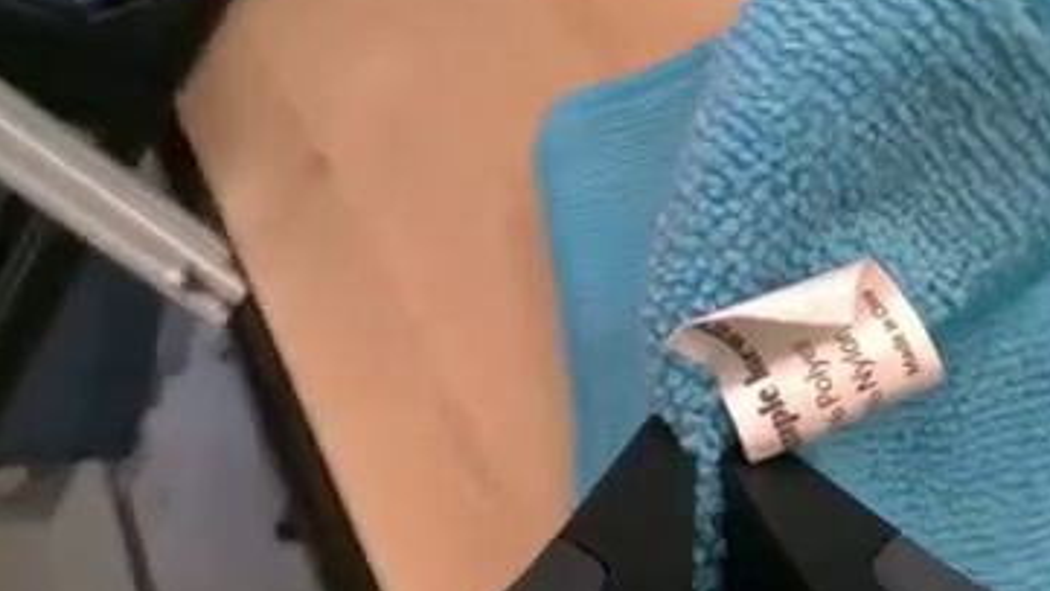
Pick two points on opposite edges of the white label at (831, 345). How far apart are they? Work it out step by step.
Real size ≈ 2.1 cm
Edges: (722, 394), (911, 310)
Size in pixels = √((911 − 722)² + (394 − 310)²) = 207 px
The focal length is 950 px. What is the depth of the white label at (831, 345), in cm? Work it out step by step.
Depth = focal length × real size / size in pixels = 950 × 2.1 / 207 = 9.6 cm
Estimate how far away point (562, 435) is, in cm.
21.9
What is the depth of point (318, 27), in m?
0.316
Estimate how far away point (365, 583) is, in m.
0.255
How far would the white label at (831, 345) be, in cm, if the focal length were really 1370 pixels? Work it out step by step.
Depth = focal length × real size / size in pixels = 1370 × 2.1 / 207 = 13.9 cm
